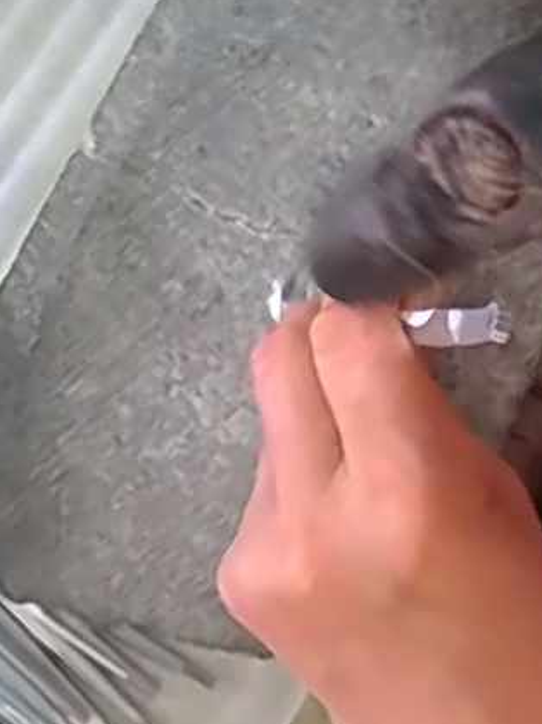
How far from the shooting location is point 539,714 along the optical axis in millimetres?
232

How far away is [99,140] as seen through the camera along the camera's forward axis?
293mm

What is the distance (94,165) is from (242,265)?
0.177 ft

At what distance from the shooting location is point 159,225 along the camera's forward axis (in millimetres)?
294

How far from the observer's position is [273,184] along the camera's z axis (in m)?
0.30

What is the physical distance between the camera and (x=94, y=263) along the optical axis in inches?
11.44

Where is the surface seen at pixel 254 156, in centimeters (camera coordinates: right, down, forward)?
(-0.5, -6.2, 29.7)

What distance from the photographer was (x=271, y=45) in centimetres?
30.0

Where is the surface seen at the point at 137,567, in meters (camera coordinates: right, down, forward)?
(-0.038, 0.056, 0.289)

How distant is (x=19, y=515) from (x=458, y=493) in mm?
133

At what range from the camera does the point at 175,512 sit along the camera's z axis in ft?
0.96

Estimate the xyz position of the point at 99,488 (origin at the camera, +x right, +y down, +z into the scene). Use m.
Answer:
(-0.049, 0.035, 0.289)

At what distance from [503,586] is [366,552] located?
0.03 m

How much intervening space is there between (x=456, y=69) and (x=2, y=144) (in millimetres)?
159

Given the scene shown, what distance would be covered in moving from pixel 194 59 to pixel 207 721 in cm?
21.3

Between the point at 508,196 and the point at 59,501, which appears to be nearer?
the point at 508,196

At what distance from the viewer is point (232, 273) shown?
11.63 inches

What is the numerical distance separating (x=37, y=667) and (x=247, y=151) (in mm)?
179

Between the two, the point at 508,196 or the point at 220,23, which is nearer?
the point at 508,196

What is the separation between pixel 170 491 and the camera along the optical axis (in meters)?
0.29
